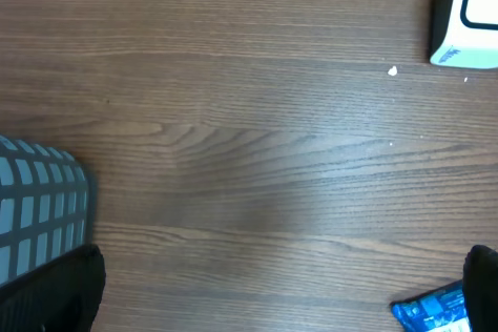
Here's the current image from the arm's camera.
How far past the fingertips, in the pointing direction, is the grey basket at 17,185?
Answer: roughly 0.145 meters
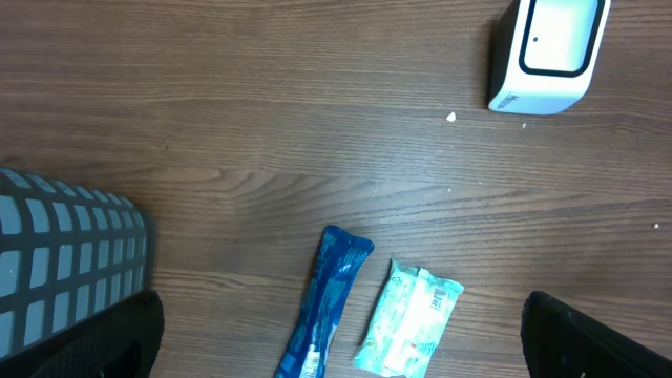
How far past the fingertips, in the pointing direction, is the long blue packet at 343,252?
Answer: roughly 0.237 meters
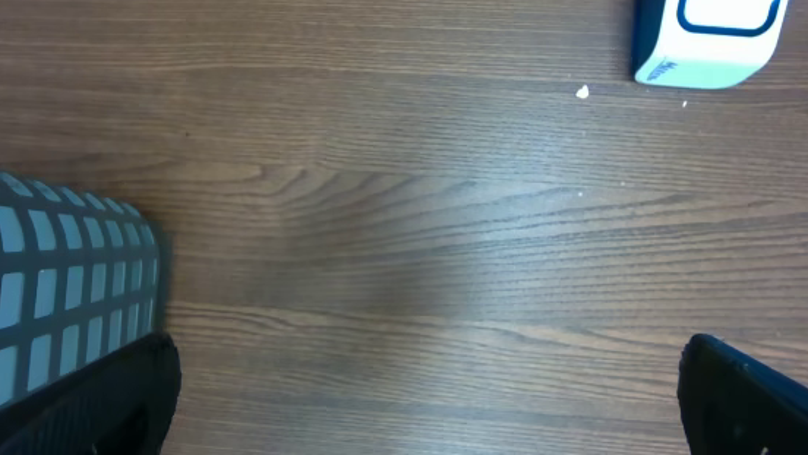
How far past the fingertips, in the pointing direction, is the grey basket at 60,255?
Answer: roughly 0.144 meters
